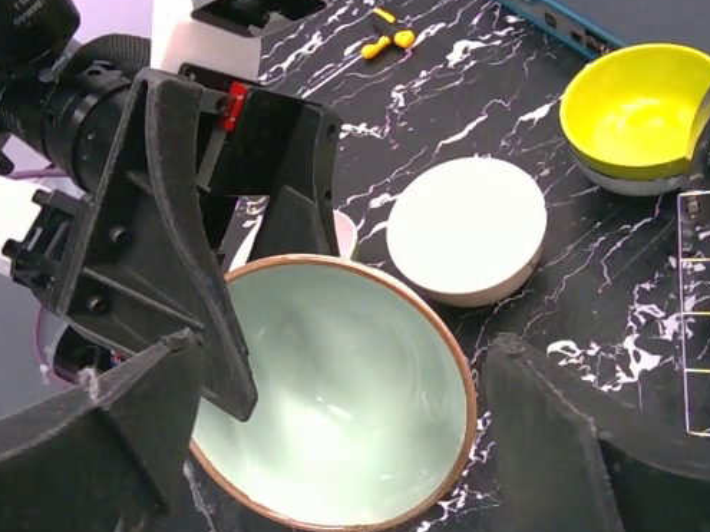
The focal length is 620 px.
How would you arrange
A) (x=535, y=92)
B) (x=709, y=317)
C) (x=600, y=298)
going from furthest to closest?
(x=535, y=92), (x=600, y=298), (x=709, y=317)

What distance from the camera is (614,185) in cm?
44.3

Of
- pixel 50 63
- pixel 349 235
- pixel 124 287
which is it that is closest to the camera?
pixel 124 287

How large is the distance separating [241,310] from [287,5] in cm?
12.0

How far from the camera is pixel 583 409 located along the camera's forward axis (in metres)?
0.093

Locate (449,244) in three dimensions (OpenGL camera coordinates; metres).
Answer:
(0.073, 0.016, -0.476)

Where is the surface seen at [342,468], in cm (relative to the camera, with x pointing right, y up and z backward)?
(-0.5, -8.5, -26.1)

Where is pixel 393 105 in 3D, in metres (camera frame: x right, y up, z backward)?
(0.040, 0.162, -0.627)

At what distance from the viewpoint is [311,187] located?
0.292 m

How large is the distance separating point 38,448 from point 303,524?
19.0cm

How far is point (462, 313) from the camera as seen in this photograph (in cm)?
48.2

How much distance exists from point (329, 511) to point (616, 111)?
1.234ft

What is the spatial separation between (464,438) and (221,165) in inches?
5.88

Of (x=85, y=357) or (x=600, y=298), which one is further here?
(x=85, y=357)

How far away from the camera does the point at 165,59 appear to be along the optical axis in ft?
0.767

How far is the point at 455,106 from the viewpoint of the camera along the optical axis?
1.958 feet

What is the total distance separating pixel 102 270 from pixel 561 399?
18.2cm

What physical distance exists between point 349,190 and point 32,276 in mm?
277

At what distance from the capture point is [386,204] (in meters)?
0.564

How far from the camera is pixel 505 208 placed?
1.523 ft

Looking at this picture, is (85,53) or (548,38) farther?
(548,38)

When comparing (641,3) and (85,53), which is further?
(641,3)

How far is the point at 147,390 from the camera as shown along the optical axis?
11.4 cm
